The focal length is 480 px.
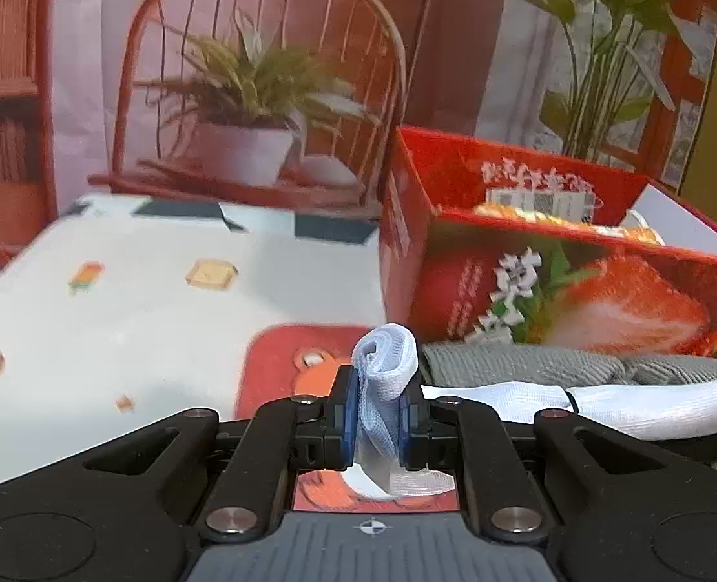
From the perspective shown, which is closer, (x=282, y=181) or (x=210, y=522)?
(x=210, y=522)

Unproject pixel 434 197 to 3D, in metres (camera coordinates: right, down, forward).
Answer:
(0.075, -0.092, 0.466)

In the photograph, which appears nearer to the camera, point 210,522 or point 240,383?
point 210,522

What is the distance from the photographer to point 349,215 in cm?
69.2

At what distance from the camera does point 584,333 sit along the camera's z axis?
0.298 metres

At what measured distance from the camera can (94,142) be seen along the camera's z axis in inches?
24.05

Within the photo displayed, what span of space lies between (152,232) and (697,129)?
31.94 inches

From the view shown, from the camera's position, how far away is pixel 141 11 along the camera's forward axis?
0.516 m

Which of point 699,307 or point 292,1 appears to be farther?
point 292,1

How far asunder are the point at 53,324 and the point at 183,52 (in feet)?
1.387

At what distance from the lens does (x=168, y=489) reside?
0.225 ft

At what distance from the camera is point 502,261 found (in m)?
0.270

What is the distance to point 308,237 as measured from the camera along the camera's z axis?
49.2 centimetres

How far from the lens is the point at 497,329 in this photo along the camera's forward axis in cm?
29.4

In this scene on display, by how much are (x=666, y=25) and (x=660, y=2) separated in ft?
0.121

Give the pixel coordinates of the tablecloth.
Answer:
[59,331]

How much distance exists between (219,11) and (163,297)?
0.402 metres

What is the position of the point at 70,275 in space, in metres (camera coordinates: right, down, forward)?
(-0.251, -0.010, 0.366)
